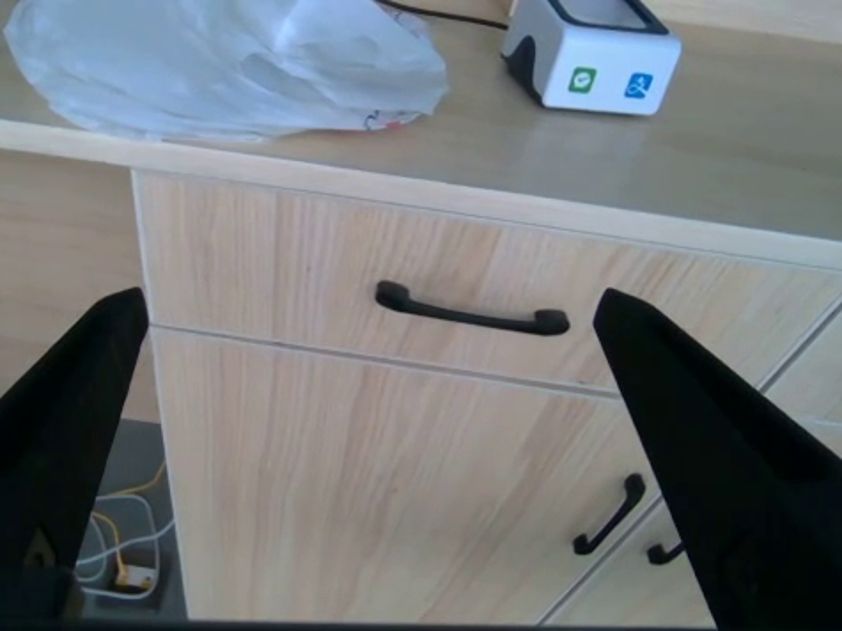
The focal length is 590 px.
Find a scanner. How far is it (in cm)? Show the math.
Pixel: (592, 50)
Endpoints: (502, 58), (679, 58)
Apparent size = 679 - 502 = 177 px
Actual size: about 11.5 cm
Depth = focal length * actual size / apparent size = 590 * 11.5 / 177 = 38.3 cm
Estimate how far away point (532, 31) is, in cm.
43.5
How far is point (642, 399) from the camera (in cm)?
11.4
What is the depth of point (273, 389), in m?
0.409
